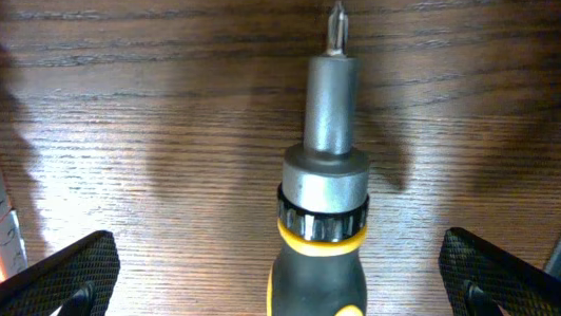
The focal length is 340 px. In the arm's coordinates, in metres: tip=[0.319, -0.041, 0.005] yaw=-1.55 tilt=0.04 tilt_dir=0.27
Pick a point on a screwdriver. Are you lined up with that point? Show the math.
Screwdriver: pixel (316, 287)
Where the gripper would land: (278, 247)
Gap right in the picture ≈ 0.010 m
Gap up in the picture ≈ -0.004 m
Picture right, in the arm's axes = (cos(yaw), sin(yaw)) = (cos(-1.55), sin(-1.55)) = (0.021, -1.000)
Picture up, in the arm's axes = (-sin(yaw), cos(yaw)) = (1.000, 0.021)
Move = gap right × picture right + gap up × picture up = 0.010 × (0.021, -1.000) + (-0.004) × (1.000, 0.021) = (-0.004, -0.010) m
Goal = tip + move = (0.319, -0.041) + (-0.004, -0.010) = (0.315, -0.051) m
Distance to move = √((-0.004)² + (-0.010)²) = 0.011 m
Lined up (within 0.02 m)? 0.011 < 0.02, so yes
